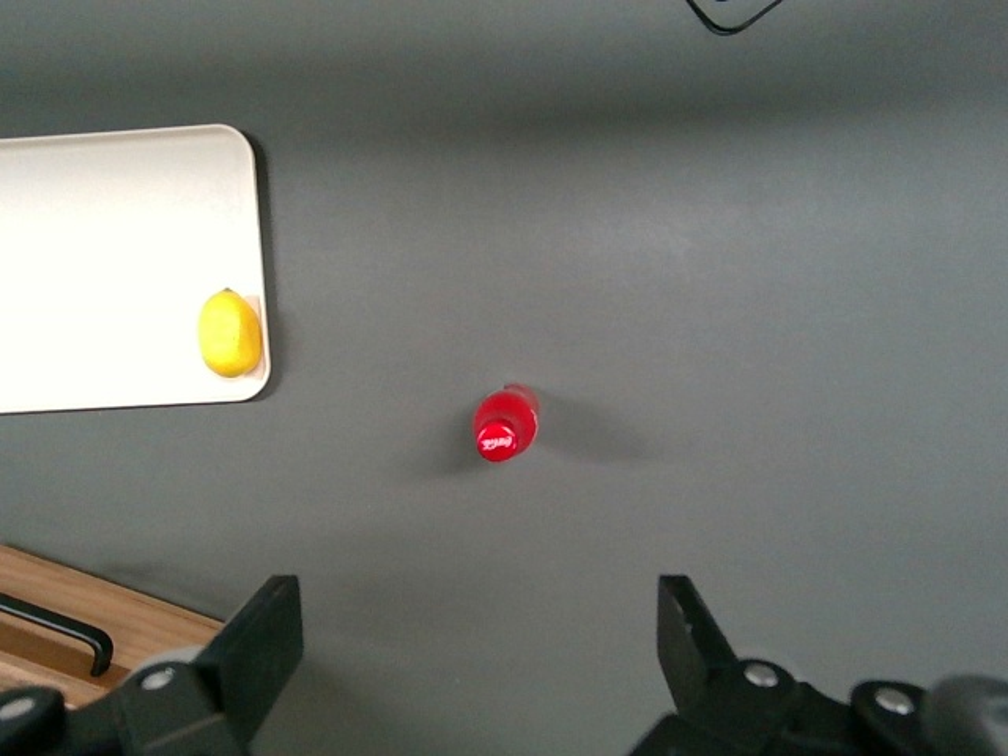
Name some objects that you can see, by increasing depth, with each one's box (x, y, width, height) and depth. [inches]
red bottle: [472, 384, 67, 79]; 17.0 in
yellow lemon: [198, 288, 63, 90]; 22.1 in
white tray: [0, 124, 269, 289]; 23.7 in

